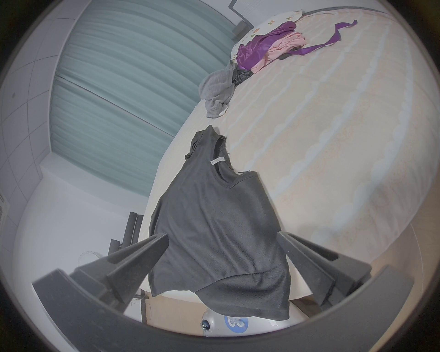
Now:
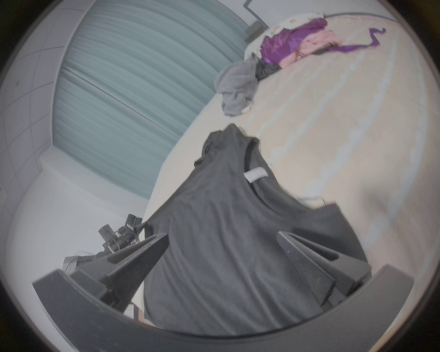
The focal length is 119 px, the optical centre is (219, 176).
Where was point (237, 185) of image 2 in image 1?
[209, 169]
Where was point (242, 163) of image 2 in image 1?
[212, 154]
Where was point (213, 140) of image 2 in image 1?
[198, 138]
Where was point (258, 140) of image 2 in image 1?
[225, 138]
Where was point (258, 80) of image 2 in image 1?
[235, 84]
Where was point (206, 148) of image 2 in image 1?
[193, 144]
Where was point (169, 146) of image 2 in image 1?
[165, 144]
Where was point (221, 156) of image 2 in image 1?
[202, 150]
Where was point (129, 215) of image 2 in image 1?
[131, 213]
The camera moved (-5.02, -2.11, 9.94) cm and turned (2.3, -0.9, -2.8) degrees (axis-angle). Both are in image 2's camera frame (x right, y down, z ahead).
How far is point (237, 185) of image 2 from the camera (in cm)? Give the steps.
Same point in image 1: (209, 169)
Lens distortion: small
With the camera's turn undone = (209, 169) rotated by (-2.3, 0.9, 2.8) degrees = (211, 173)
Parallax in x = 211 − 237 = -26 px
Pixels from centre = 211 − 219 = -8 px
Depth = (focal length × move right − pixels from centre × move ahead) ÷ parallax = (119 × (-5.02) − (-8) × 9.94) ÷ (-26) = (-597.38 − (-79.52)) ÷ (-26) = -517.86 ÷ (-26) = 19.9 cm
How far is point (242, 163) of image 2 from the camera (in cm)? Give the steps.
Same point in image 1: (212, 154)
Lens distortion: small
With the camera's turn undone = (212, 154) rotated by (-2.3, 0.9, 2.8) degrees = (215, 159)
Parallax in x = 215 − 242 = -27 px
Pixels from centre = 215 − 219 = -4 px
Depth = (focal length × move right − pixels from centre × move ahead) ÷ parallax = (119 × (-5.02) − (-4) × 9.94) ÷ (-27) = (-597.38 − (-39.76)) ÷ (-27) = -557.62 ÷ (-27) = 20.7 cm
